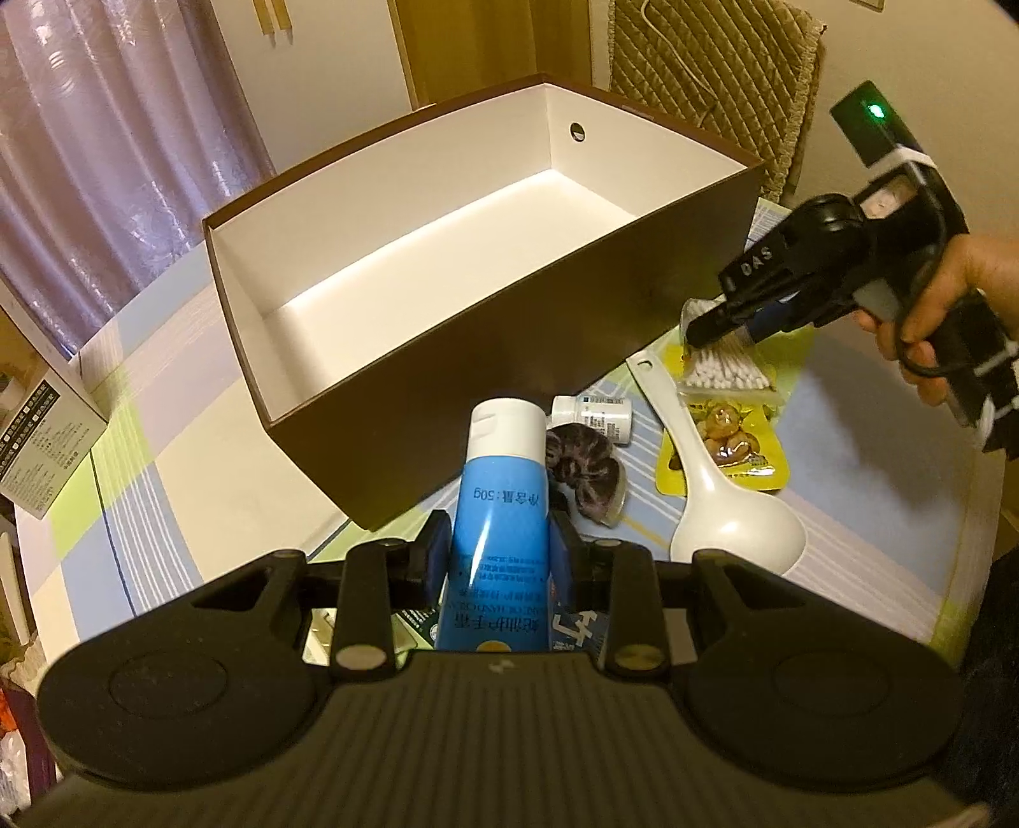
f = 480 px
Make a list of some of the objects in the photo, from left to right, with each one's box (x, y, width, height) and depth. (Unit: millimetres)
1. brown box: [204, 76, 558, 452], 404 mm
2. dark hair scrunchie: [546, 423, 79, 102], 248 mm
3. small white bottle: [548, 395, 85, 50], 268 mm
4. white plastic ladle: [627, 350, 179, 225], 221 mm
5. yellow snack packet: [656, 347, 134, 149], 251 mm
6. cotton swab bag: [677, 299, 104, 107], 278 mm

